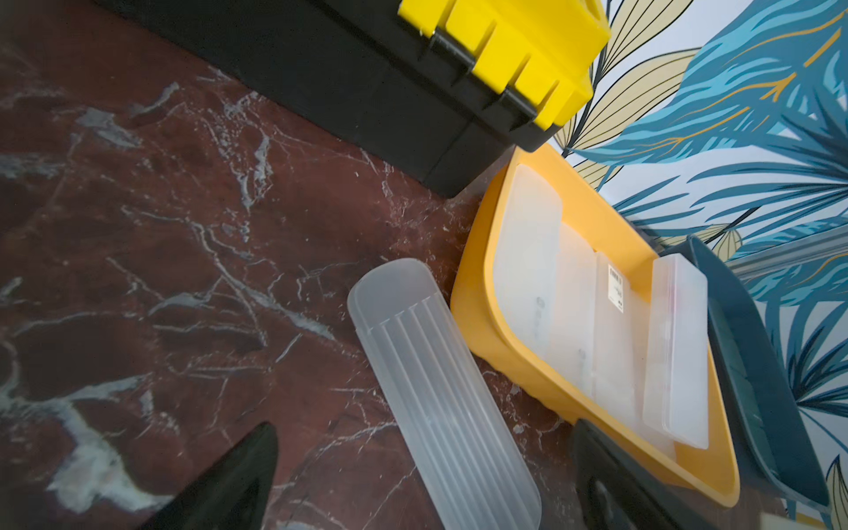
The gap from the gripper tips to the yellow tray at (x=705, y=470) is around 0.394 metres.
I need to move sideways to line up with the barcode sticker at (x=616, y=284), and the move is 0.256 metres right.
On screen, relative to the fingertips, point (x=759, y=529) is lower.
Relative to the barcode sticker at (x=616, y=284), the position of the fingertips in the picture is lower.
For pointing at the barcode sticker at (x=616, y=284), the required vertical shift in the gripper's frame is down.
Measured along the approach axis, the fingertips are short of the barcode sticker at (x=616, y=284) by 0.275 metres.
